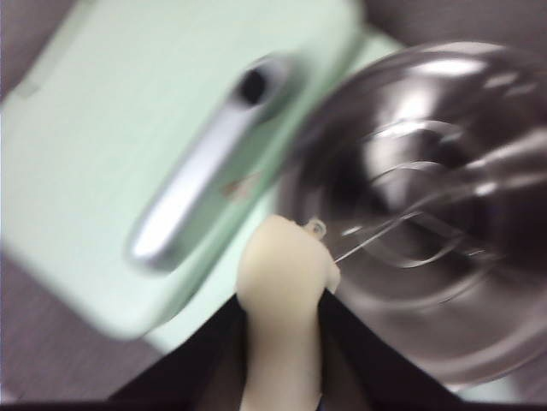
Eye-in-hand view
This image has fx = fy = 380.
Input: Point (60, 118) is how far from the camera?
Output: approx. 0.252 meters
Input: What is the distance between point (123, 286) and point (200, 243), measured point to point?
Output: approx. 0.056 meters
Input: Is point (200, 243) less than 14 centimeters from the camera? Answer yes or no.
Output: no
